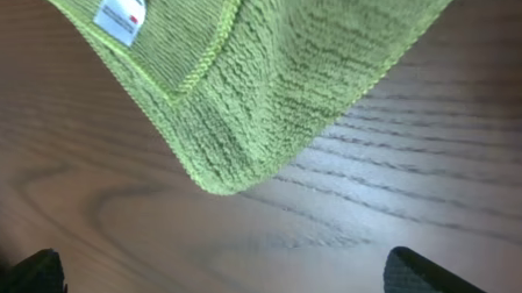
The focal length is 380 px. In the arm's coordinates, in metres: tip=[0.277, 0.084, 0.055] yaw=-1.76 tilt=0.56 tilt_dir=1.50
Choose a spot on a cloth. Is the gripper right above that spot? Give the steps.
Cloth: at (290, 12)
Spot straight below the gripper: (314, 157)
Gap right in the picture ≈ -0.011 m
Gap up in the picture ≈ 0.054 m
Picture right, in the arm's axes = (cos(yaw), sin(yaw)) = (cos(-1.76), sin(-1.76)) = (-0.188, -0.982)
Picture up, in the arm's axes = (-sin(yaw), cos(yaw)) = (0.982, -0.188)
Move = gap right × picture right + gap up × picture up = -0.011 × (-0.188, -0.982) + 0.054 × (0.982, -0.188) = (0.055, 0.001) m
Goal = tip + move = (0.277, 0.084) + (0.055, 0.001) = (0.332, 0.085) m
Length of the move = √(0.055² + 0.001²) = 0.055 m
Lined up (within 0.02 m)? 0.055 ≥ 0.02, so no
